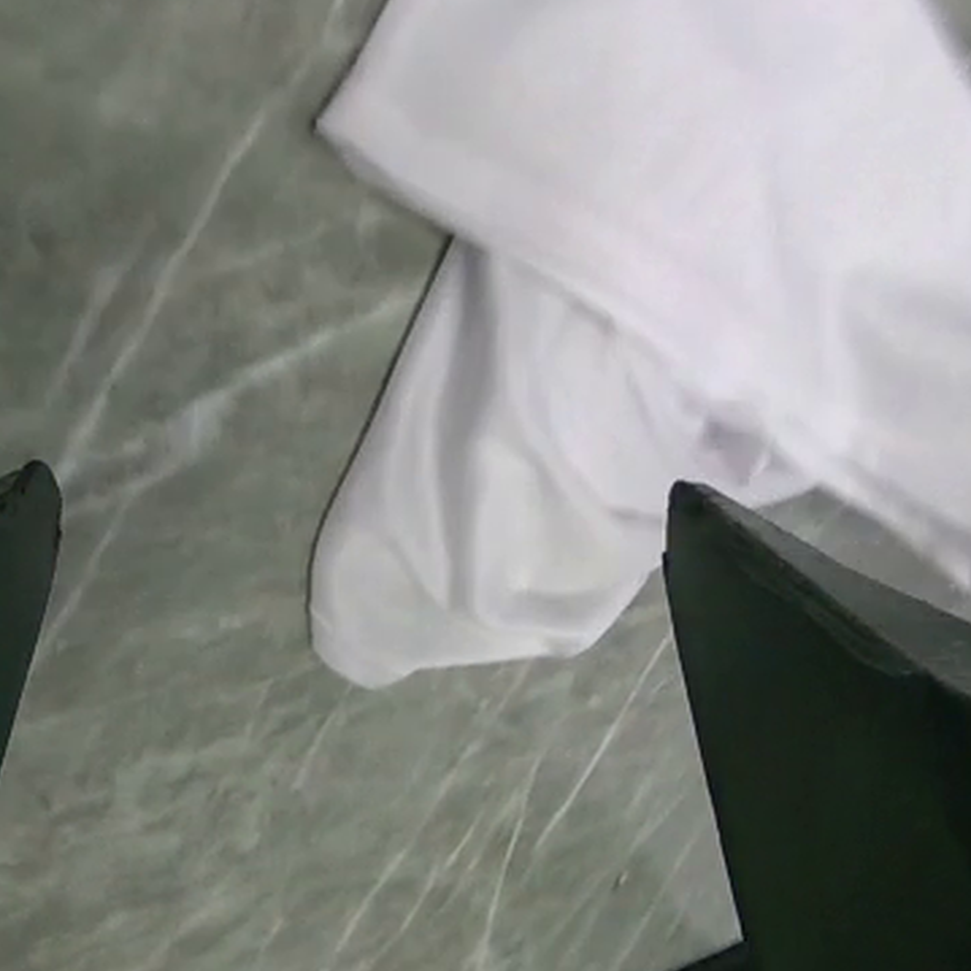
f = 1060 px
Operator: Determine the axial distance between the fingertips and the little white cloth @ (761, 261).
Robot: I'd say 148 millimeters.
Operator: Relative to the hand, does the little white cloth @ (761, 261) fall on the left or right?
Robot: It's right for the little white cloth @ (761, 261).
